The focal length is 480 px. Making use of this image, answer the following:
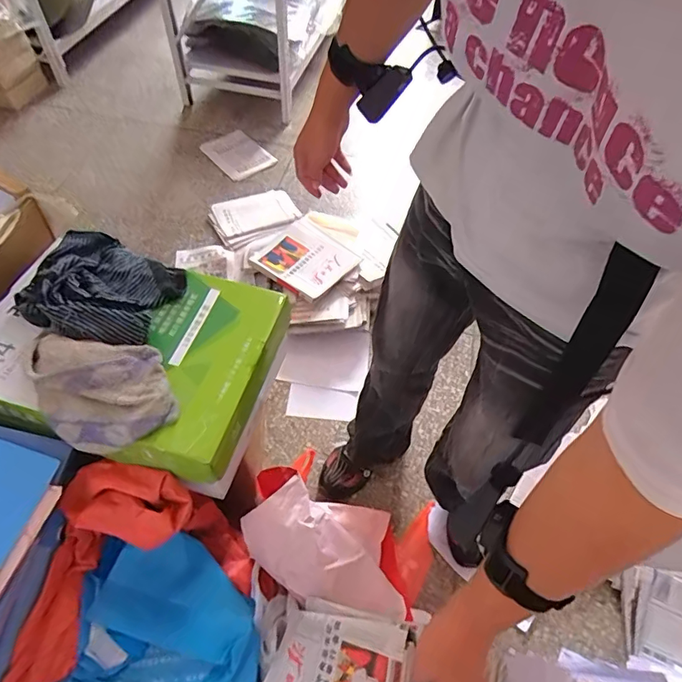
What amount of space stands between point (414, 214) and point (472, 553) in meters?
0.737

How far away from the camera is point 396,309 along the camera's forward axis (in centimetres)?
77.1

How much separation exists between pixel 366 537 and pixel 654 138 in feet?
3.099

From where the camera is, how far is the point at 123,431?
639 millimetres

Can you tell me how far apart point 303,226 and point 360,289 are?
30.3cm

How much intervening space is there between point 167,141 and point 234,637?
201.2cm

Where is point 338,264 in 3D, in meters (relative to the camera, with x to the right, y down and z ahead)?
(-0.006, -0.227, 1.407)

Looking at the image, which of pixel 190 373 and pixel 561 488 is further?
pixel 190 373

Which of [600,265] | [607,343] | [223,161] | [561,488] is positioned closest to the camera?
[561,488]

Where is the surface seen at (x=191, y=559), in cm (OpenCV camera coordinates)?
(-23.7, 34.5, 75.4)

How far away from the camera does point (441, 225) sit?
1.973 feet

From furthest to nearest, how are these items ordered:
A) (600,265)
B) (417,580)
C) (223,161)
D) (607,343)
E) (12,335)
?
(223,161) > (417,580) > (12,335) > (607,343) > (600,265)

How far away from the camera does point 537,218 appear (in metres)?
0.445

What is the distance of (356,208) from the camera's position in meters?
1.704

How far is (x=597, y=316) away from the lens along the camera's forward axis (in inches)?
17.67

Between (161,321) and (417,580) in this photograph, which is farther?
(417,580)

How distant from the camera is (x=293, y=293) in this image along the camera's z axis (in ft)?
4.504

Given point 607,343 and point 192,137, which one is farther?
point 192,137

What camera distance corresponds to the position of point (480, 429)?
25.37 inches

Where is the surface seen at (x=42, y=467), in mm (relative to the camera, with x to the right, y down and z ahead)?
(-442, 187, 706)

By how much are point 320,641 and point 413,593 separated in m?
0.333

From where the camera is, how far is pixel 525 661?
0.537 metres

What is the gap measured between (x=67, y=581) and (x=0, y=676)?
122 mm
